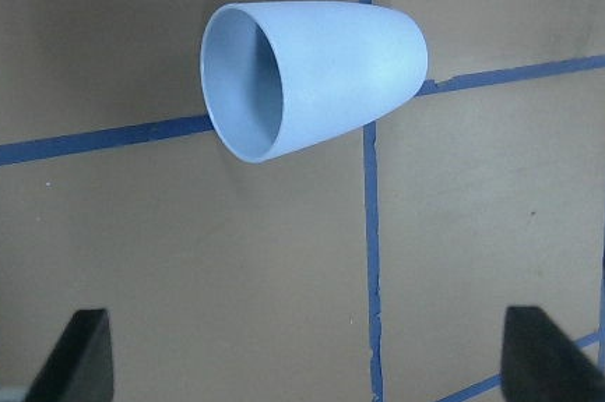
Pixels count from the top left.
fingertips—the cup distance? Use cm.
15.8
